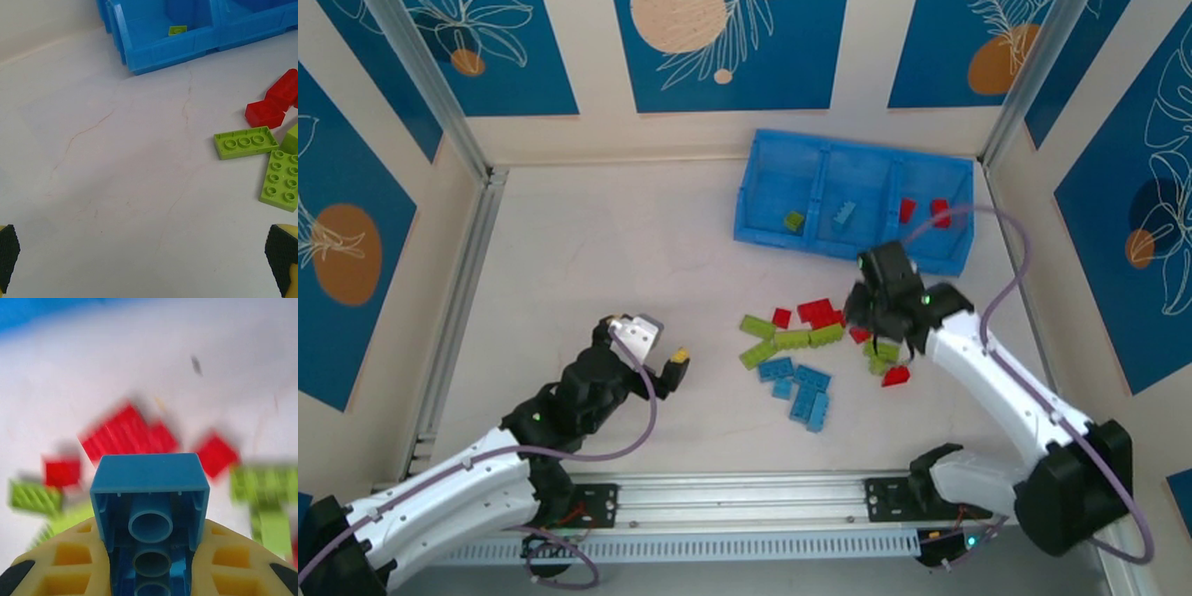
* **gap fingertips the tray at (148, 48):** 13 in
